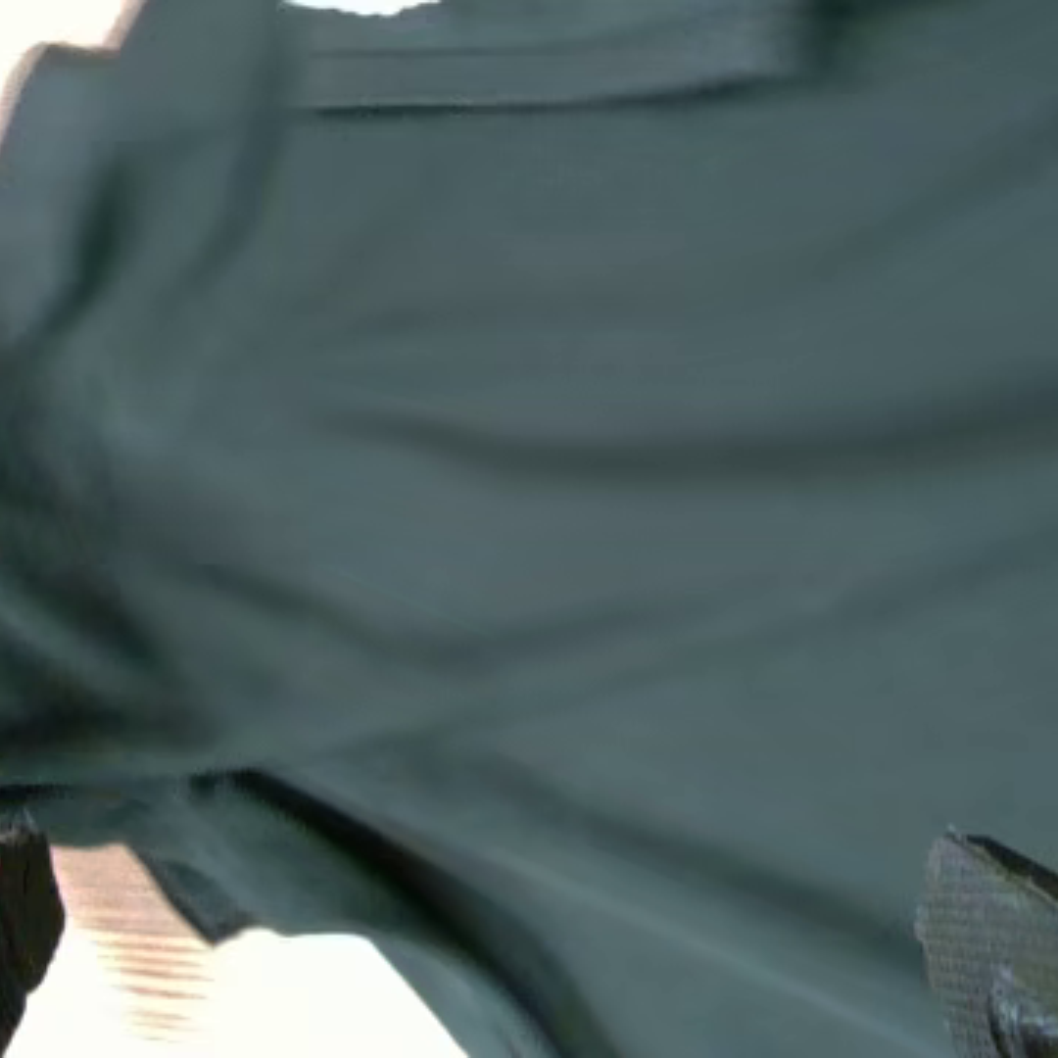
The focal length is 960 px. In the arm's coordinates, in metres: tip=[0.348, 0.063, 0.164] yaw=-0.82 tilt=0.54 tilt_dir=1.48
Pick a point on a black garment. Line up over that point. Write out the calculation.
Black garment: pixel (624, 501)
Where the gripper would land: (732, 634)
Error right in the image ≈ -0.030 m
Error up in the image ≈ 0.035 m
Image right, in the arm's axes = (cos(yaw), sin(yaw)) = (cos(-0.82), sin(-0.82)) = (0.682, -0.731)
Image up, in the arm's axes = (-sin(yaw), cos(yaw)) = (0.731, 0.682)
Move = error right * image right + error up * image up = -0.030 * (0.682, -0.731) + 0.035 * (0.731, 0.682) = (0.005, 0.046) m
Target = tip + move = (0.348, 0.063) + (0.005, 0.046) = (0.353, 0.109) m
Length of the move = sqrt(0.005^2 + 0.046^2) = 0.046 m
Lined up to begin with (within 0.02 m)? 0.046 >= 0.02, so no
